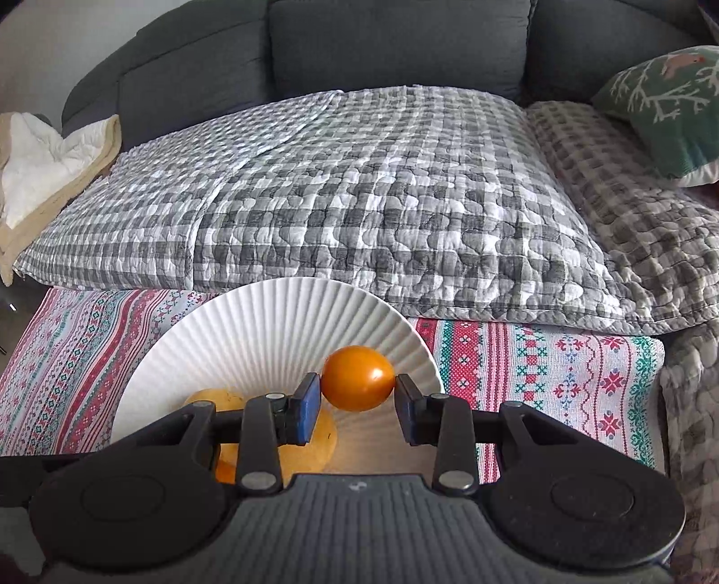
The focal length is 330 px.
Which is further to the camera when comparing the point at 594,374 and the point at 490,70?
the point at 490,70

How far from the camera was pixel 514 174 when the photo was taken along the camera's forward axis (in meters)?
0.264

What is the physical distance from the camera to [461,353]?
19.5 cm

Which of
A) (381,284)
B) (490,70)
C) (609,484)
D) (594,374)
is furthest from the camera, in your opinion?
(490,70)

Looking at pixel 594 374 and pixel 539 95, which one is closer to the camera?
pixel 594 374

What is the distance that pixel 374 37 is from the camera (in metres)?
0.491

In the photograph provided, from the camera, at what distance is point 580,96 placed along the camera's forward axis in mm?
421

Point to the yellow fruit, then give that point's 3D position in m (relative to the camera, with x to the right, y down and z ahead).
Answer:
(226, 400), at (-0.075, 0.055, 0.178)

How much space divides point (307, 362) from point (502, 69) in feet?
2.022

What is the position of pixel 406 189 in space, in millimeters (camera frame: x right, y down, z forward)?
(40, -92, 255)

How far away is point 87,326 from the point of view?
0.312 meters

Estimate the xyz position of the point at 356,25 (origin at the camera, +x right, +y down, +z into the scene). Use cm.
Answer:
(0.0, -54.9, 48.7)

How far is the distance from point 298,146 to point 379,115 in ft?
0.508

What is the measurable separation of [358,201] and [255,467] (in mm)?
230

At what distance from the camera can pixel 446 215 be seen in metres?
0.233

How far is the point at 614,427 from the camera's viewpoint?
0.485 feet

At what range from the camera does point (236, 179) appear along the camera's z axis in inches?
12.87

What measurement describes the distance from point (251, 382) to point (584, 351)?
0.214 meters

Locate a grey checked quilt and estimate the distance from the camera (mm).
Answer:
(360, 189), 265 mm

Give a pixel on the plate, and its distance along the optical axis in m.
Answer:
(252, 333), 0.226 m
